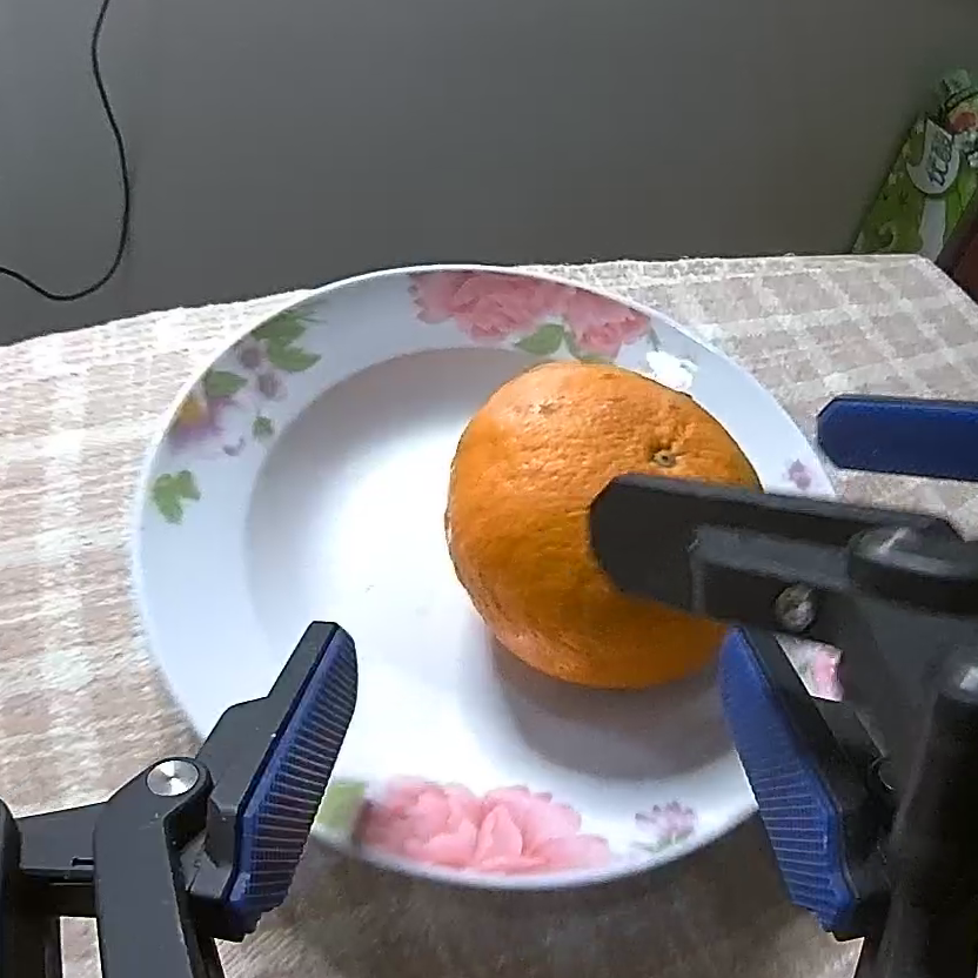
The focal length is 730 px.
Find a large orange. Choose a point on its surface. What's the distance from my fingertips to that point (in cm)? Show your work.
Where the fingertips would meet: pixel (538, 635), depth ~ 13.1 cm
Large orange: pixel (562, 427), depth ~ 14.5 cm
Forward = object depth - fingertip depth = 14.5 - 13.1 = 1.4 cm
Right of the fingertips ~ 0.5 cm
Down from the fingertips ~ -3.9 cm
Distance = sqrt(forward**2 + right**2 + down**2) = sqrt(1.4**2 + 0.5**2 + (-3.9)**2) = 4.2 cm
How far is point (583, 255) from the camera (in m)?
0.688
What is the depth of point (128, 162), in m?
0.424
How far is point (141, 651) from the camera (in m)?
0.156
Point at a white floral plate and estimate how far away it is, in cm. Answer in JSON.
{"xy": [294, 480], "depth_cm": 18.2}
